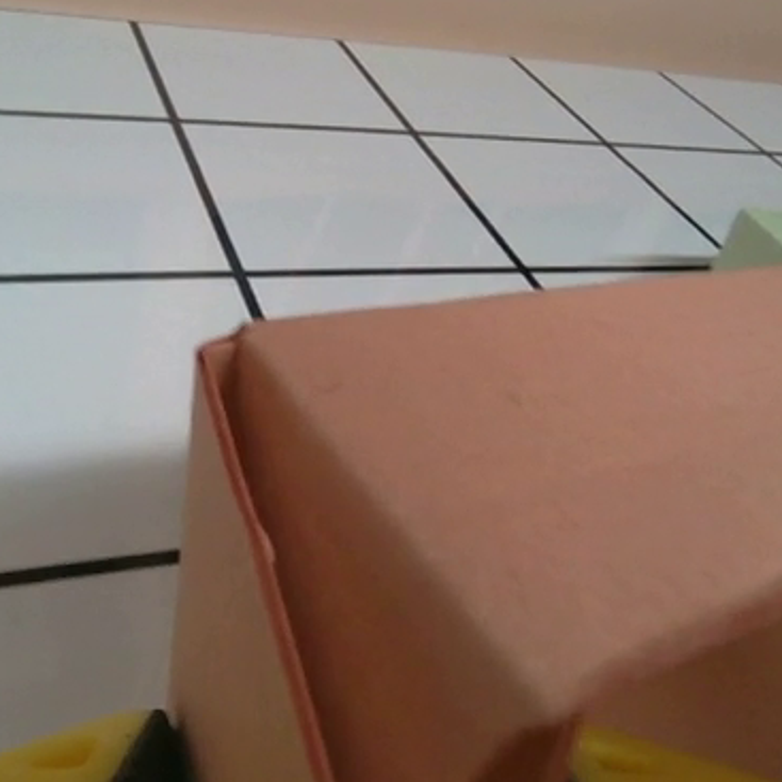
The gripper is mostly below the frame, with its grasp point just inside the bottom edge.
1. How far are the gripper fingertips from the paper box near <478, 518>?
around 4.0 centimeters
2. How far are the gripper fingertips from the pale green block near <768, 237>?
around 22.5 centimeters
